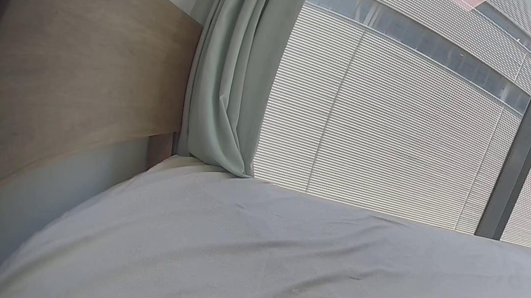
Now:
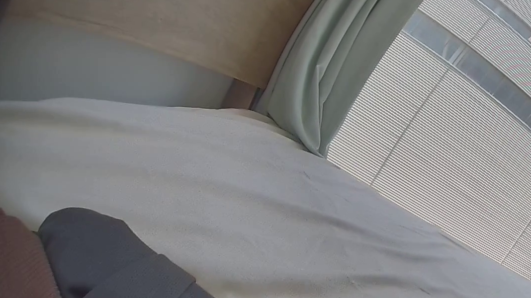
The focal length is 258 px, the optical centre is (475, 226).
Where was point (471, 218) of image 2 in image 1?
[402, 191]
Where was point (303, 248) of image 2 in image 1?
[253, 276]
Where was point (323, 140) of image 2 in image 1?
[246, 159]
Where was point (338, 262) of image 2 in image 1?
[281, 278]
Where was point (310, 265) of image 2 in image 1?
[261, 288]
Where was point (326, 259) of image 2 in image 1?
[272, 278]
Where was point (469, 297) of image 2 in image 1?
[398, 271]
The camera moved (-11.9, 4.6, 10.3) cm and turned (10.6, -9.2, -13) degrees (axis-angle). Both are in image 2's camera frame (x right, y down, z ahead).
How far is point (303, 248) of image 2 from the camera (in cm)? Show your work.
Match in image 1: (253, 276)
Lens distortion: too large to triangulate
Depth by eye ≈ 29.8 cm
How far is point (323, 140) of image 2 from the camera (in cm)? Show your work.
Match in image 1: (246, 159)
Lens distortion: too large to triangulate
Depth by eye ≈ 83.2 cm
